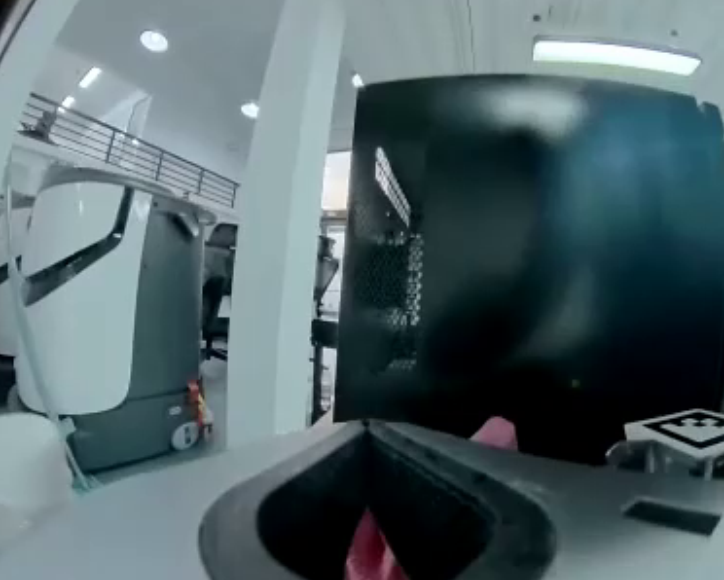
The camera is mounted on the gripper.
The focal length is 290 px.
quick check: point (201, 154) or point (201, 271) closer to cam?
point (201, 271)

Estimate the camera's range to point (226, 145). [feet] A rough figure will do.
around 24 feet

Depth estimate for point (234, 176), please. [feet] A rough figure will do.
around 25 feet

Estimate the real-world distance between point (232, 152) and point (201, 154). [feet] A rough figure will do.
around 4 feet

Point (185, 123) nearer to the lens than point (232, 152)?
yes

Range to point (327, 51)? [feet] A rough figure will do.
around 4 feet

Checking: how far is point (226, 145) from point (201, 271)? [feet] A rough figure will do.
around 26 feet

